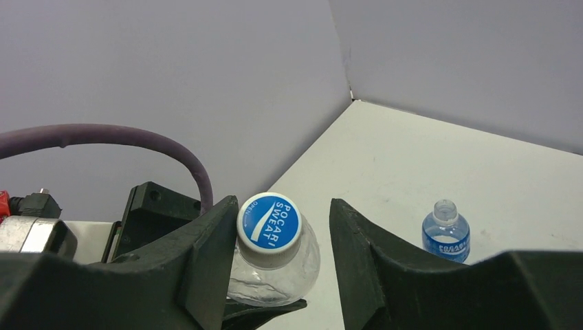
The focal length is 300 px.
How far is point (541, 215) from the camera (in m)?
0.543
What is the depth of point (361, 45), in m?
0.779
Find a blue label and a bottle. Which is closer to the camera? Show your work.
Blue label: at (270, 216), depth ≈ 13.2 cm
Bottle: at (446, 227), depth ≈ 40.1 cm
Comparison: 13.2 < 40.1
Closer to the camera: blue label
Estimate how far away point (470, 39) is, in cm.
58.8
